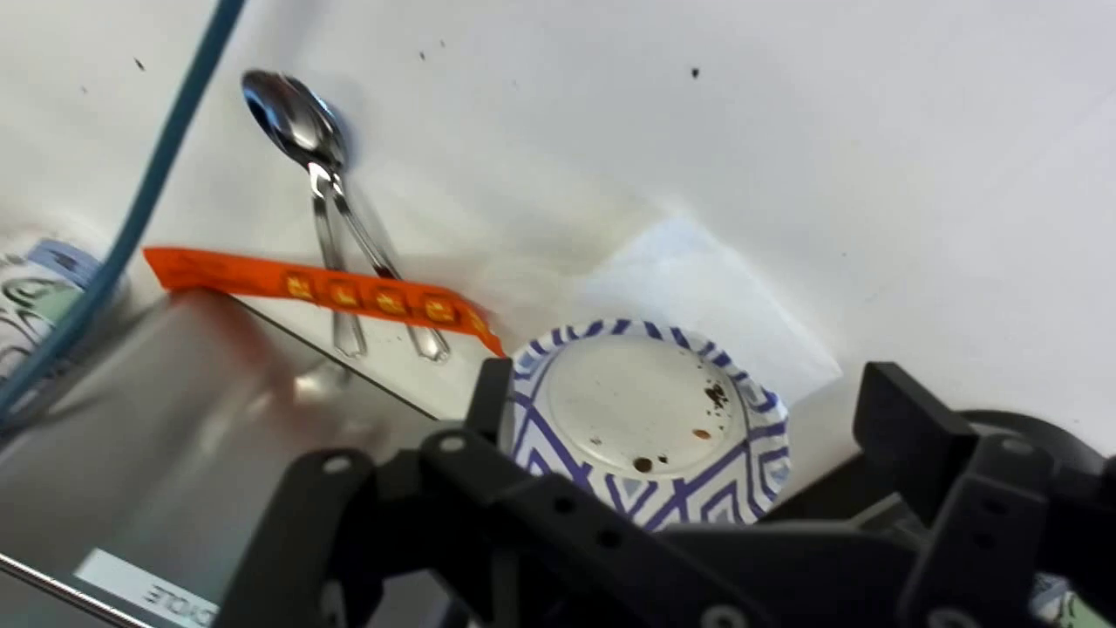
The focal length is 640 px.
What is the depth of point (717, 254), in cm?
29.5
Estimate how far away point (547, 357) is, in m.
0.331
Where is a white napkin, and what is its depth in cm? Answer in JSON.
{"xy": [697, 279], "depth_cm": 30.5}
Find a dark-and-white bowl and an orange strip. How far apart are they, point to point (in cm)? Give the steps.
Dark-and-white bowl: pixel (623, 393), depth ~ 35.2 cm
Orange strip: pixel (222, 272), depth ~ 35.8 cm
Gap across the image ~ 23.3 cm
Depth gap = 35.8 - 35.2 = 0.6 cm
Straight-line distance = sqrt(gap across the image**2 + depth gap**2) = sqrt(23.3**2 + 0.6**2) = 23.3 cm
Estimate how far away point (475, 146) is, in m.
0.291
